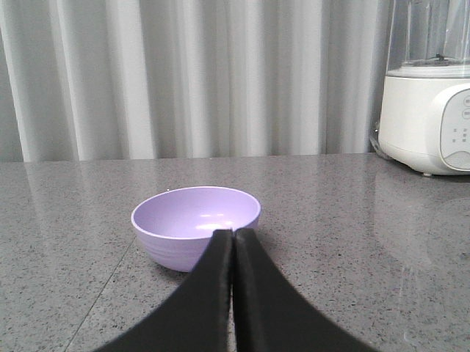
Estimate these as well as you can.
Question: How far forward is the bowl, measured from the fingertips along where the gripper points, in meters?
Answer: 0.266 m.

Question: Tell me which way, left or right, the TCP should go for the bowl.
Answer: Left.

